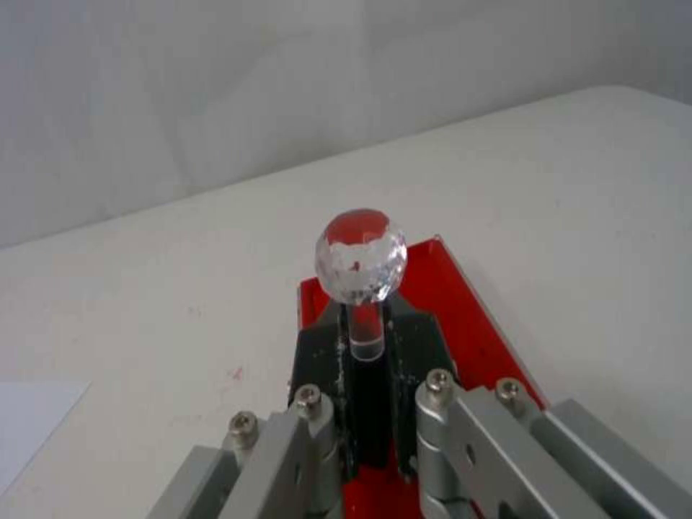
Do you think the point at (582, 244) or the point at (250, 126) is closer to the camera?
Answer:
The point at (582, 244).
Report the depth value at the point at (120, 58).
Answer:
0.330 m.
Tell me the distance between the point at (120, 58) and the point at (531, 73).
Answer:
0.406 m.
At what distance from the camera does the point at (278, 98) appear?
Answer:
0.350 m.
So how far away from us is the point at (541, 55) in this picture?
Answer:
0.347 m.
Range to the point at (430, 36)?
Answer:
0.330 m.
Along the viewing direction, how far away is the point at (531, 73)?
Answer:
0.354 m.
